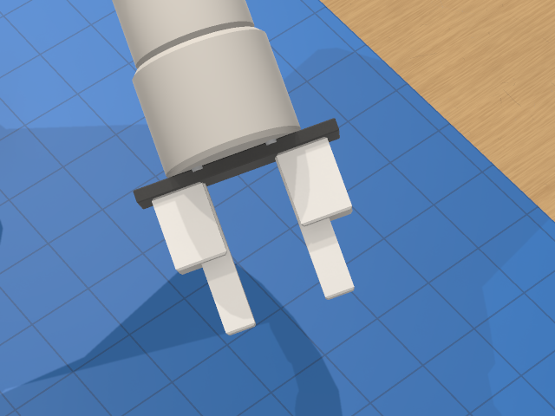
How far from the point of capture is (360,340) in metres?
1.016

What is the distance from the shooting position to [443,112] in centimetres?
214.6

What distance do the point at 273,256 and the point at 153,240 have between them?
0.203ft

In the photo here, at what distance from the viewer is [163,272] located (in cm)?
103.5

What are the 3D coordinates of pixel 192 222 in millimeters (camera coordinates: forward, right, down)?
(882, -37, 6)

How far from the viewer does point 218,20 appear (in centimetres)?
87.8

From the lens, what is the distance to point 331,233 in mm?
884

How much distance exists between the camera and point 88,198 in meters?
1.059

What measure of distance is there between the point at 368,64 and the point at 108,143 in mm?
151

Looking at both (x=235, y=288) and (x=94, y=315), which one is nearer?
(x=235, y=288)

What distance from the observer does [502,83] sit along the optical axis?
2171 millimetres

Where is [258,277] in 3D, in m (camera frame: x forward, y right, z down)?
(1.035, -0.009, 0.035)

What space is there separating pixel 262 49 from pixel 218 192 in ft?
0.629

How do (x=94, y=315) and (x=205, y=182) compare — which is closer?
(x=205, y=182)

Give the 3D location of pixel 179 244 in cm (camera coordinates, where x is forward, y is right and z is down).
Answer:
(88.1, -4.2, 1.6)

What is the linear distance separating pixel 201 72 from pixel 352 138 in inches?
9.14

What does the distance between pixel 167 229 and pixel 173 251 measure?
10 mm

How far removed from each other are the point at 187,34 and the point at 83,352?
20.5 cm

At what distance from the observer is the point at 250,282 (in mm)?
1033

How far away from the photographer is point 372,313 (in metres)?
1.026
